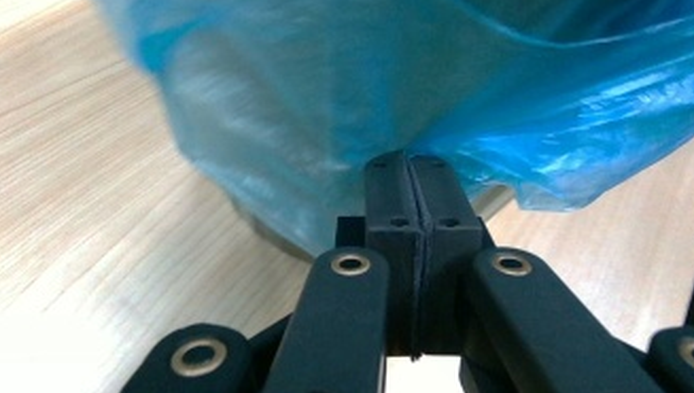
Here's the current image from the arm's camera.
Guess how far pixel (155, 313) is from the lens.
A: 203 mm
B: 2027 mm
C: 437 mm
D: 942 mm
A

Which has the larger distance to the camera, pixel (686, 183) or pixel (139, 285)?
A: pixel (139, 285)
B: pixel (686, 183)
B

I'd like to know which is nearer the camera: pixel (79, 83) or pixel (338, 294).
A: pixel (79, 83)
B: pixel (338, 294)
B

